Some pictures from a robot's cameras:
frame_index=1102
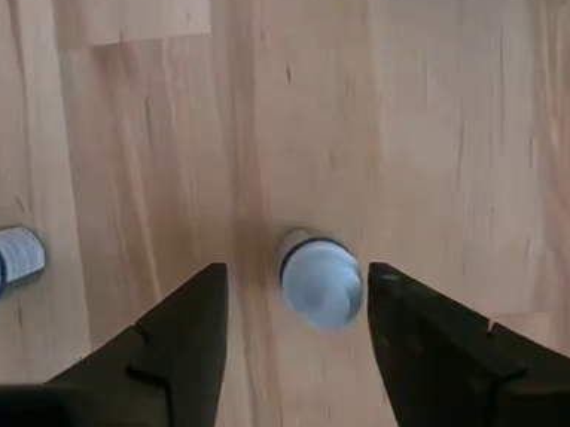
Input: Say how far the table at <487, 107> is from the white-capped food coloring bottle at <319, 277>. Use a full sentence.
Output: The actual distance between the table at <487, 107> and the white-capped food coloring bottle at <319, 277> is close to 7.6 centimeters.
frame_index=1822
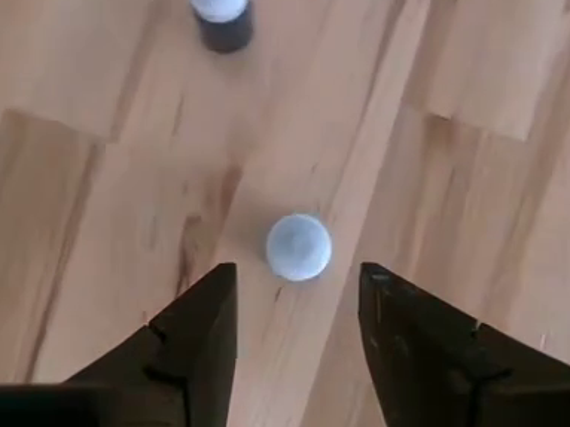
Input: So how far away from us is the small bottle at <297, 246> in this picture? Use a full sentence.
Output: The picture puts the small bottle at <297, 246> at a depth of 12.8 centimeters.
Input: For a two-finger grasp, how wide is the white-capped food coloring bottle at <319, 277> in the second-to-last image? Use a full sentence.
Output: The span of the white-capped food coloring bottle at <319, 277> in the second-to-last image from edge to edge is 1.8 centimeters.
